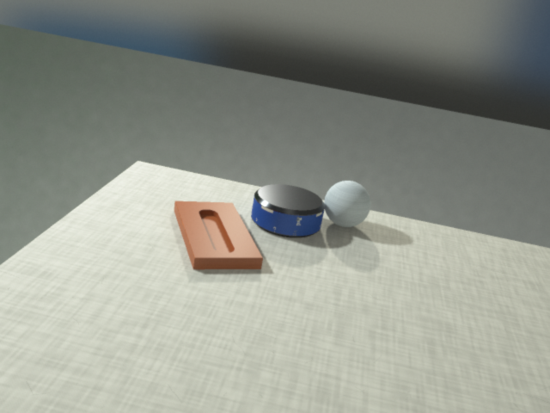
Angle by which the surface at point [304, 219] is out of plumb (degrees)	1°
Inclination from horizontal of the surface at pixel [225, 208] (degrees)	0°
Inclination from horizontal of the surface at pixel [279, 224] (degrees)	90°
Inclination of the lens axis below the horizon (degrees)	22°
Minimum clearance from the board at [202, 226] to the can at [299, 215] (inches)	0.7 inches
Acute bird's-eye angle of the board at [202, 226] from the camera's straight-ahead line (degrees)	20°
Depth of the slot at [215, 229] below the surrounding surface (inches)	0.3 inches
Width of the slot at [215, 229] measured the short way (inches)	0.9 inches
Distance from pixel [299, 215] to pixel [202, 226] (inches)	4.3 inches
